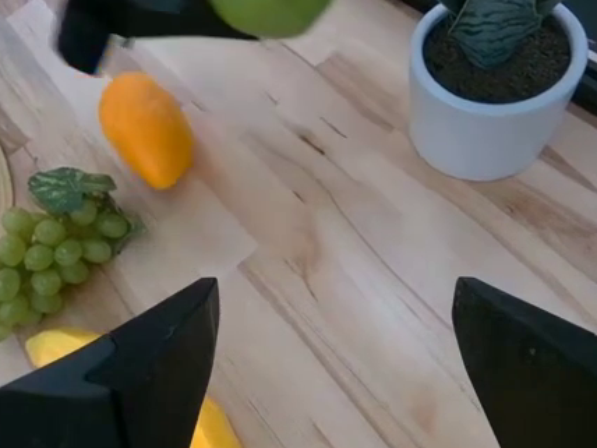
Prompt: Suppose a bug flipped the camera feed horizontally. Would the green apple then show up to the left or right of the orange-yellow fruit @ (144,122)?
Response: left

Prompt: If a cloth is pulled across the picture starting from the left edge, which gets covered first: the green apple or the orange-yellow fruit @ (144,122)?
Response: the orange-yellow fruit

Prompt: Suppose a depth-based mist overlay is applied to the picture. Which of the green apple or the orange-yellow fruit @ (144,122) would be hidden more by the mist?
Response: the orange-yellow fruit

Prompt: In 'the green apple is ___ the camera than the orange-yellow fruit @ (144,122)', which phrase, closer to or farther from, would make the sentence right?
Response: closer to

